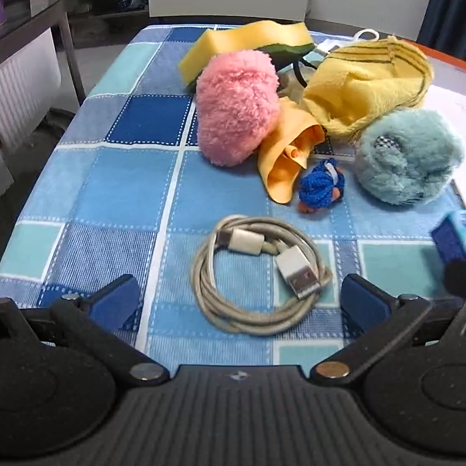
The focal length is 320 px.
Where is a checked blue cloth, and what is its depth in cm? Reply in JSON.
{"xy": [126, 196], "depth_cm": 18.8}
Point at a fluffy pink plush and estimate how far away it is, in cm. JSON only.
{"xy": [236, 93], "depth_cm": 16.9}
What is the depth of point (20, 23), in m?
0.304
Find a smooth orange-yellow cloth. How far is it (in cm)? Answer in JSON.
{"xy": [285, 150], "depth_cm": 18.5}
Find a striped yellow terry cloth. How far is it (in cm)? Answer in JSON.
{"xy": [365, 79], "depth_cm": 18.3}
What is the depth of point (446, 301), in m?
0.152
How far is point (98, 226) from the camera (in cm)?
17.2
